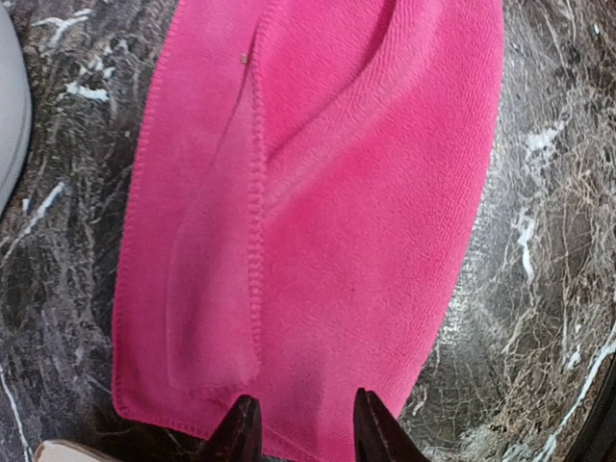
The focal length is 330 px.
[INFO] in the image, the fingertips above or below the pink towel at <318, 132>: below
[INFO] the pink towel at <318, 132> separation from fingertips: 3.8 in
